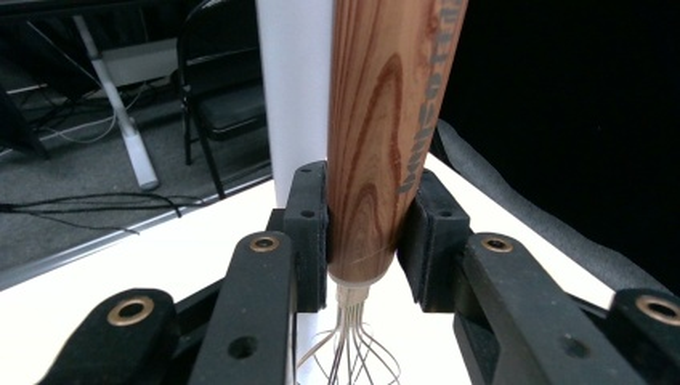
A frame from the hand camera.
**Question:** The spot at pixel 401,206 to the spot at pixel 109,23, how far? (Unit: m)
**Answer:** Measured in 3D, the distance from the spot at pixel 401,206 to the spot at pixel 109,23 is 2.07 meters.

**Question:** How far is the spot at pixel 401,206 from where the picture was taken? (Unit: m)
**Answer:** From where the picture was taken, the spot at pixel 401,206 is about 0.09 meters away.

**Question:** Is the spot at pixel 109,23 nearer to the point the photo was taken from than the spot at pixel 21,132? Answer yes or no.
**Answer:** No.

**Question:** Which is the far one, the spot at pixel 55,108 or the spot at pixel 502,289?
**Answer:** Of the spot at pixel 55,108 and the spot at pixel 502,289, the more distant from the viewpoint is the spot at pixel 55,108.

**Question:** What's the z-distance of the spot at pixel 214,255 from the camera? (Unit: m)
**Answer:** In this image, the depth of the spot at pixel 214,255 is roughly 0.45 meters.

